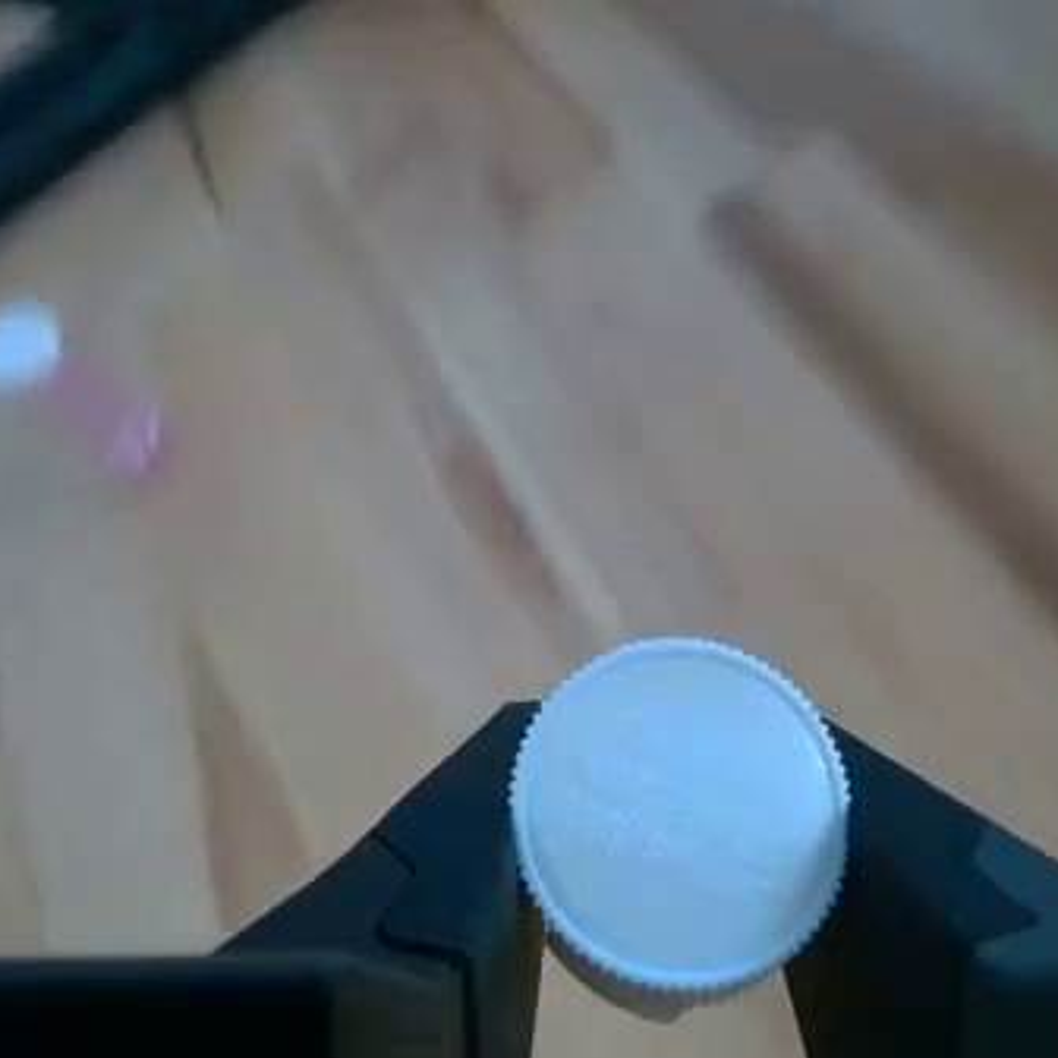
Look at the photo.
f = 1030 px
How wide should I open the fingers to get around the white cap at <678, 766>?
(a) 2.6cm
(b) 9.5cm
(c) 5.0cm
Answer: a
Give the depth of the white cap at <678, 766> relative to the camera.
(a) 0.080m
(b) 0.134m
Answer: a
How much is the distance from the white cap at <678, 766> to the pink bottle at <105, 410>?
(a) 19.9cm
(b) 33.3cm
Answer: b
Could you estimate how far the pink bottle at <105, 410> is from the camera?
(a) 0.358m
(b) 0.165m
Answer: a
